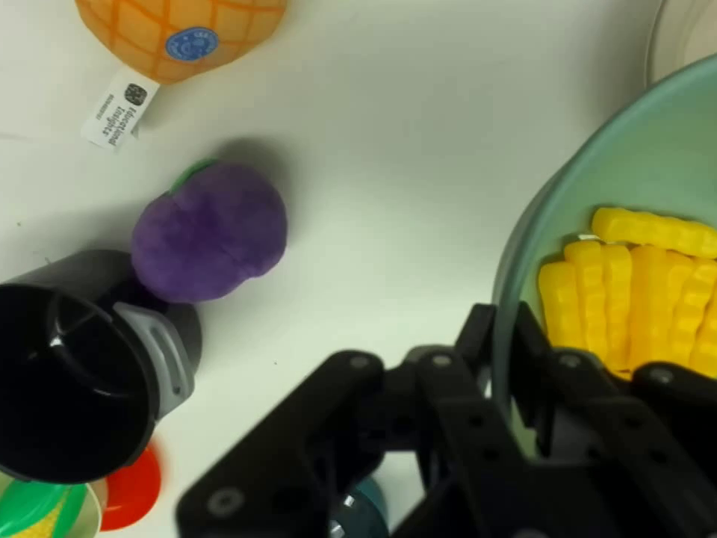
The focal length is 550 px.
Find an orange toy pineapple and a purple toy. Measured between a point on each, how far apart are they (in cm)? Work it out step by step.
Orange toy pineapple: at (174, 38), depth: about 23.6 cm
Purple toy: at (210, 229), depth: about 27.6 cm
Difference across the image: about 7.9 cm
Depth difference = 27.6 - 23.6 = 4.0 cm
Straight-line distance = sqrt(difference across the image^2 + depth difference^2) = sqrt(7.9^2 + 4.0^2) = 8.9 cm
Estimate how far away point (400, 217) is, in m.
0.33
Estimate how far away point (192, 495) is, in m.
0.09
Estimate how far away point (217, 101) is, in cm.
30.9
